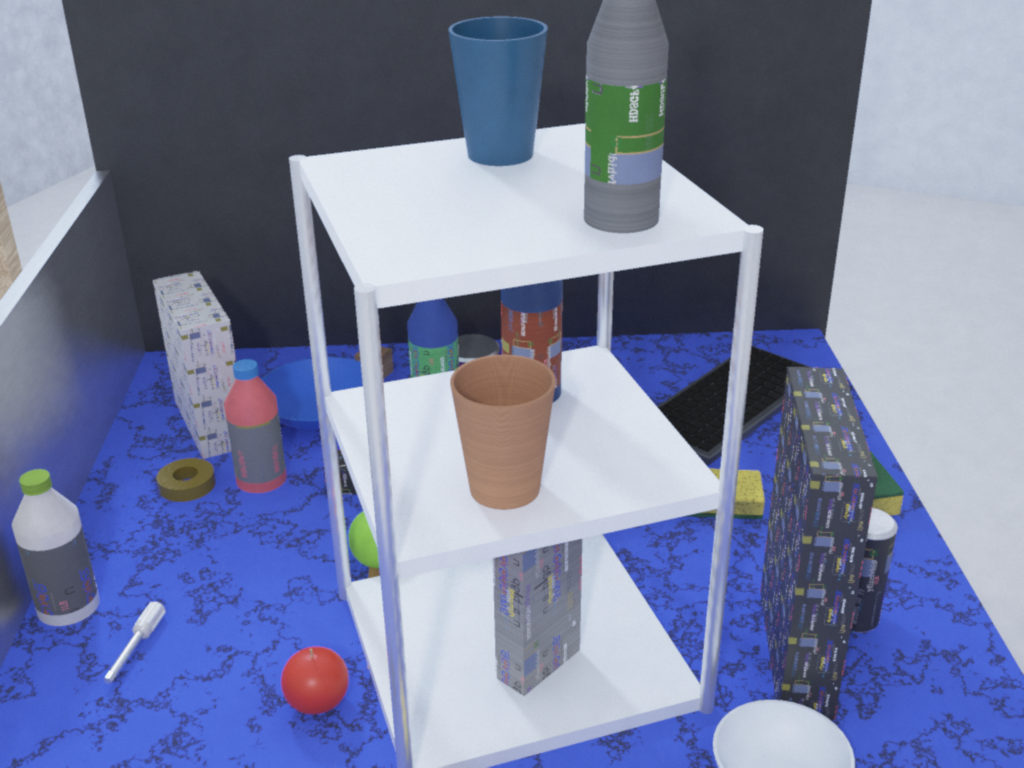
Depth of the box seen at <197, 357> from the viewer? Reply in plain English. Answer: The camera is separated from the box seen at <197, 357> by 1498 mm.
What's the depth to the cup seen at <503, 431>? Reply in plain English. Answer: From where the picture was taken, the cup seen at <503, 431> is about 965 mm away.
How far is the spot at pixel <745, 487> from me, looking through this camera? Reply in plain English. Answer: The spot at pixel <745, 487> appears at a camera distance of 1449 mm.
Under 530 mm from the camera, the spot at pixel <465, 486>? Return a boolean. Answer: False
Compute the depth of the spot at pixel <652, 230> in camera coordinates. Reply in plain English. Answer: The picture puts the spot at pixel <652, 230> at a depth of 912 mm.
